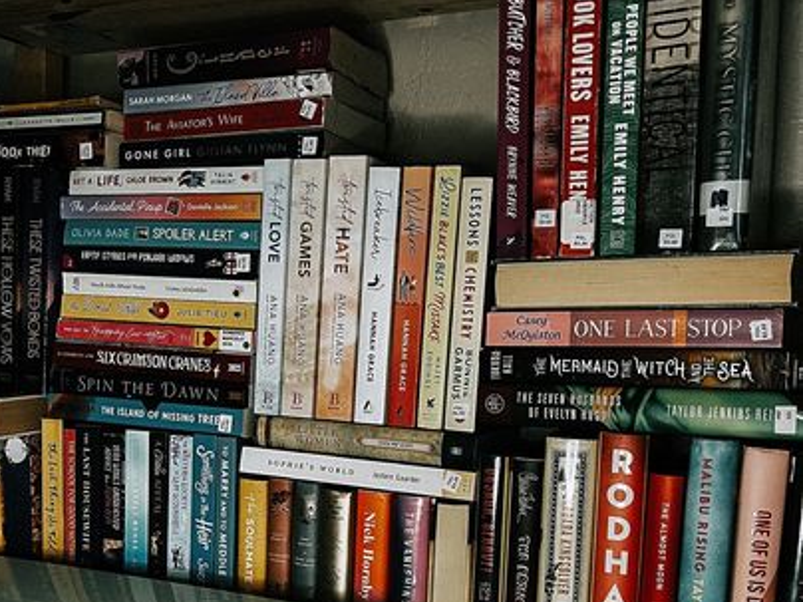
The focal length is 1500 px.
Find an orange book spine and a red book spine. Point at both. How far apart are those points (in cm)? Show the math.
Orange book spine: pixel (410, 295), depth ≈ 113.3 cm
Red book spine: pixel (581, 110), depth ≈ 106.8 cm
Difference in the image plane ≈ 17.3 cm
Depth difference = 113.3 - 106.8 = 6.5 cm
Distance = √(difference in the image plane² + depth difference²) = √(17.3² + 6.5²) = 18.5 cm
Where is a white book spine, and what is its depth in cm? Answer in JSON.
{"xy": [438, 297], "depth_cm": 112.5}
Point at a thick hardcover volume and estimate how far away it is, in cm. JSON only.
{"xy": [740, 86], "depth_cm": 102.0}
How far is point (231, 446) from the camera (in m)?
1.19
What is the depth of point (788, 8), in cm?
112.3
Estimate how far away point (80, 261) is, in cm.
126.3
